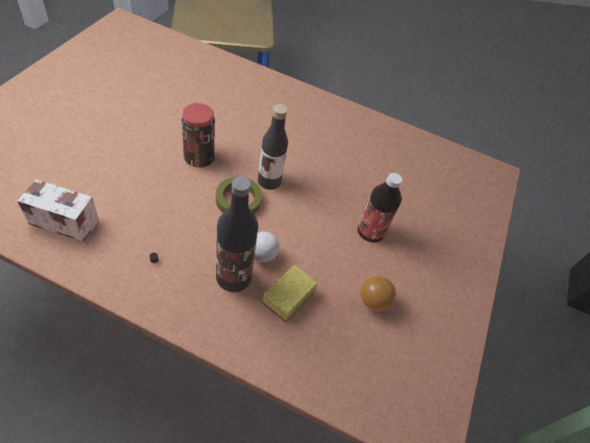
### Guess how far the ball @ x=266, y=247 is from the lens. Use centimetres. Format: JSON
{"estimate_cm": 100.5}

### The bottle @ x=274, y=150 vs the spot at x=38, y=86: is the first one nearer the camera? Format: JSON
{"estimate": true}

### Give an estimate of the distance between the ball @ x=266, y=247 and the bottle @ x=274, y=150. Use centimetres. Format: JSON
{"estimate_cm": 22.6}

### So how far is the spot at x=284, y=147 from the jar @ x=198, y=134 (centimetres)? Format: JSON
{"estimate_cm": 20.1}

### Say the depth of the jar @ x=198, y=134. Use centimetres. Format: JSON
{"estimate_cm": 110.0}

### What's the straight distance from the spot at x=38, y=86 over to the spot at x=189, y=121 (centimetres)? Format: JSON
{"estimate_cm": 52.2}

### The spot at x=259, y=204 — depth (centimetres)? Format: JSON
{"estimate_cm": 112.4}

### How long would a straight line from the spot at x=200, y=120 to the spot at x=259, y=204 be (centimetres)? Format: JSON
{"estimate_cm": 23.3}

